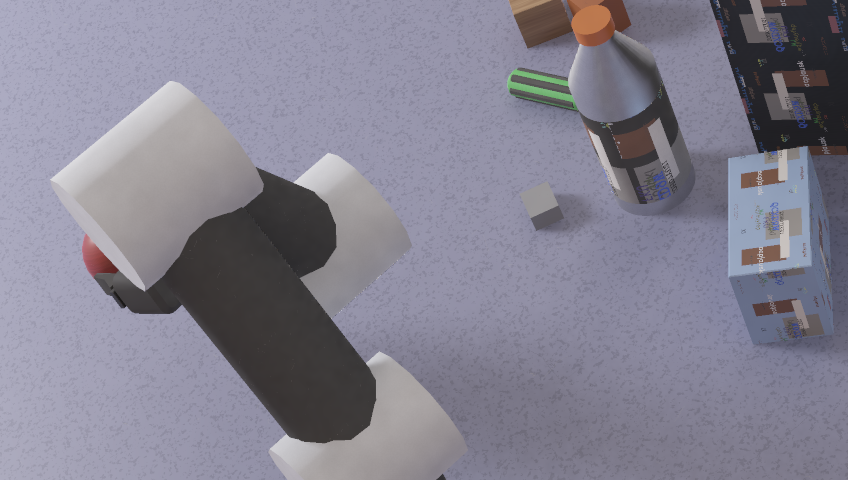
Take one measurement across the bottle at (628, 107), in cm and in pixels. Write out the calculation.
Actual size ≈ 6.7 cm
Edges: (585, 125), (666, 93)
Size in the image = √((666 − 585)² + (125 − 93)²) = 87 px
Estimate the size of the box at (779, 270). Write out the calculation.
Actual size ≈ 13.9 cm
Edges: (774, 151), (783, 340)
Size in the image = √((783 − 774)² + (340 − 151)²) = 189 px
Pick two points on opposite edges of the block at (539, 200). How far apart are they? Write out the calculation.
Actual size ≈ 3.4 cm
Edges: (533, 187), (550, 224)
Size in the image = √((550 − 533)² + (224 − 187)²) = 41 px
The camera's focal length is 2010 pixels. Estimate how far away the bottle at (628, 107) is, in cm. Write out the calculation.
Depth = focal length × actual size ÷ size in the image = 2010 × 6.7 ÷ 87 = 154.8 cm
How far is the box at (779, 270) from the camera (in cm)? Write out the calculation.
Depth = focal length × actual size ÷ size in the image = 2010 × 13.9 ÷ 189 = 147.8 cm
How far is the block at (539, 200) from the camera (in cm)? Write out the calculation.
Depth = focal length × actual size ÷ size in the image = 2010 × 3.4 ÷ 41 = 166.7 cm
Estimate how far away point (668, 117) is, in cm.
154.3
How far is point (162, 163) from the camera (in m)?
1.204
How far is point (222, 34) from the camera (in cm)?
192.6
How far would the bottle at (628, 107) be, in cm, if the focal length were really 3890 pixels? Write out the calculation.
Depth = focal length × actual size ÷ size in the image = 3890 × 6.7 ÷ 87 = 299.6 cm
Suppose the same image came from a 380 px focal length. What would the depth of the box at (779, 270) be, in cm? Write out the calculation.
Depth = focal length × actual size ÷ size in the image = 380 × 13.9 ÷ 189 = 27.9 cm
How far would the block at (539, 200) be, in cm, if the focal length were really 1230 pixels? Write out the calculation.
Depth = focal length × actual size ÷ size in the image = 1230 × 3.4 ÷ 41 = 102.0 cm
